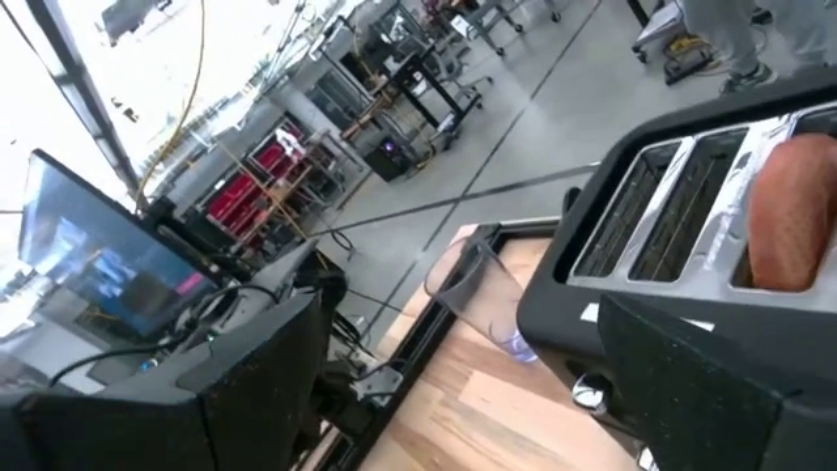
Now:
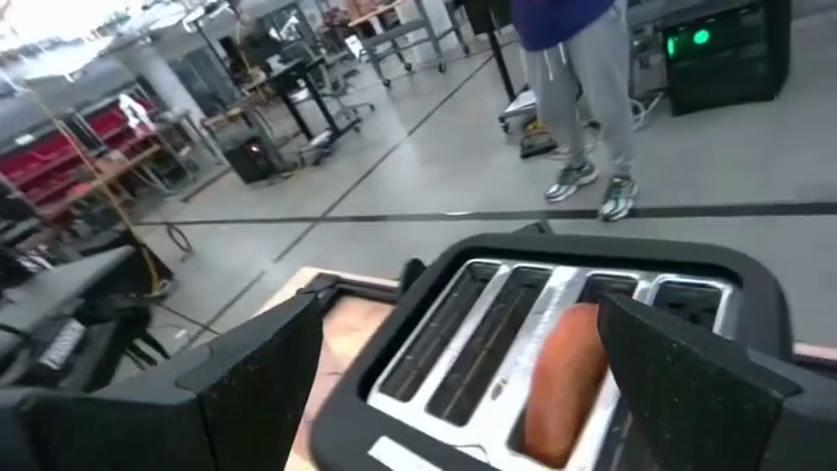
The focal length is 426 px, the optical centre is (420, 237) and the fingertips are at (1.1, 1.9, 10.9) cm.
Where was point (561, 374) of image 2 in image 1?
[783, 200]
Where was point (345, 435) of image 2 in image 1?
[554, 309]
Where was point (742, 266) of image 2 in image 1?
out of view
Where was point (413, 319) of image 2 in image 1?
[593, 215]
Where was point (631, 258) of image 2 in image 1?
out of view
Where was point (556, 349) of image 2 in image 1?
[773, 179]
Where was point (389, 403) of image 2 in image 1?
[589, 280]
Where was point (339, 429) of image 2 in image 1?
[546, 307]
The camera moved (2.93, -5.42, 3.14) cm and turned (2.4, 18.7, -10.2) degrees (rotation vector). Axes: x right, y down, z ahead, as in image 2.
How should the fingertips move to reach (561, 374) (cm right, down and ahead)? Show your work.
In image 1: (783, 200)
Lens distortion: small
Without the rotation = (783, 200) rotated by (-2.4, -18.7, 10.2) degrees = (590, 265)
Parallax in y = 265 - 374 = -109 px
Pixels from centre = 265 - 237 = 28 px
Depth = (focal length * move down - pixels from centre * move ahead) / parallax = (426 * (-5.42) - 28 * 3.14) / (-109) = (-2308.92 - 87.92) / (-109) = -2396.84 / (-109) = 22.0 cm
Right of the camera = (x - centre x) * depth / focal length = (561 - 420) * 22.0 / 426 = 7.3 cm
Down from the camera = (y - centre y) * depth / focal length = (374 - 237) * 22.0 / 426 = 7.1 cm
Offset = (right, down, depth) - fingertips = (7.3, 7.1, 22.0) - (1.1, 1.9, 10.9) = (6.2, 5.2, 11.1) cm
Between the fingers? no
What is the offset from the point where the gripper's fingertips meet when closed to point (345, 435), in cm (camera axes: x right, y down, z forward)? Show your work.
In image 1: (554, 309)
Lens distortion: small
Without the rotation = (554, 309) rotated by (-2.4, -18.7, 10.2) degrees = (396, 334)
Parallax in y = 334 - 435 = -101 px
Pixels from centre = 334 - 237 = 97 px
Depth = (focal length * move down - pixels from centre * move ahead) / parallax = (426 * (-5.42) - 97 * 3.14) / (-101) = (-2308.92 - 304.58) / (-101) = -2613.5 / (-101) = 25.9 cm
Right of the camera = (x - centre x) * depth / focal length = (345 - 420) * 25.9 / 426 = -4.6 cm
Down from the camera = (y - centre y) * depth / focal length = (435 - 237) * 25.9 / 426 = 12.0 cm
Offset = (right, down, depth) - fingertips = (-4.6, 12.0, 25.9) - (1.1, 1.9, 10.9) = (-5.7, 10.1, 15.0) cm
Between the fingers? no
